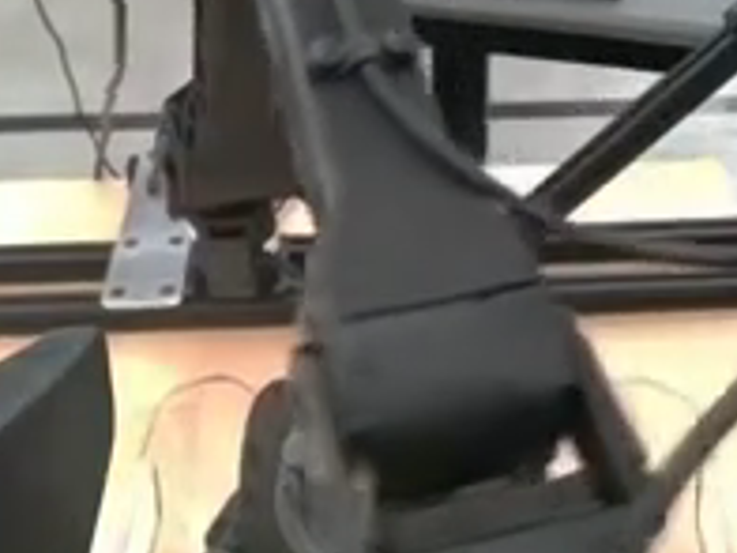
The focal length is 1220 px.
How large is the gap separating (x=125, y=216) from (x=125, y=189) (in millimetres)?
60

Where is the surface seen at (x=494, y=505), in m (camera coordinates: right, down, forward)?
(0.034, 0.061, 0.333)

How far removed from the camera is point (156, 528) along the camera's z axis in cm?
66.3

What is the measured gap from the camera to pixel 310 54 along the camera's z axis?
0.385 metres

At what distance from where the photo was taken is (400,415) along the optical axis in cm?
32.7

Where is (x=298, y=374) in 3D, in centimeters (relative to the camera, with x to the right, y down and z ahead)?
(-2.0, 2.7, 35.5)

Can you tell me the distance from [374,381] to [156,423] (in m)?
0.417

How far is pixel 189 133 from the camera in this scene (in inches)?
27.66

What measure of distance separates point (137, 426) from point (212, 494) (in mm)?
73

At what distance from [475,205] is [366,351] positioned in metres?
0.062

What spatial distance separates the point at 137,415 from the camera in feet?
2.414

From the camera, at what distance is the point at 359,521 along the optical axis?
12.86 inches

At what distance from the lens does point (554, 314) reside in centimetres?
35.0

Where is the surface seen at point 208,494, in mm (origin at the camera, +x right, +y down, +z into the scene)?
(-87, 117, 683)

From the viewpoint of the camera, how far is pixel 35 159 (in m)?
2.601

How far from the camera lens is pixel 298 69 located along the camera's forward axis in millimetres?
383

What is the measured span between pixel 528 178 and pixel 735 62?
0.233m
